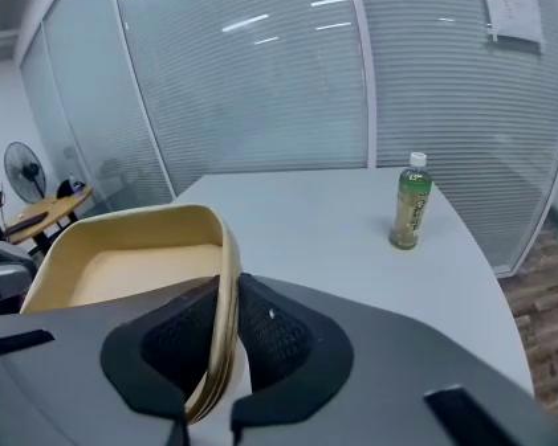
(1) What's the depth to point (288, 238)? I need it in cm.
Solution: 52.9 cm.
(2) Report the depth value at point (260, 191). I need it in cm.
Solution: 75.2 cm.
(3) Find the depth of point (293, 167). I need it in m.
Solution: 0.868 m.
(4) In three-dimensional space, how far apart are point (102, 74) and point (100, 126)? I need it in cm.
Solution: 39.7 cm.
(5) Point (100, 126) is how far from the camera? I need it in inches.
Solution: 37.0 in.
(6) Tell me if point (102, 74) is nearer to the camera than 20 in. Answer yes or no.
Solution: No.
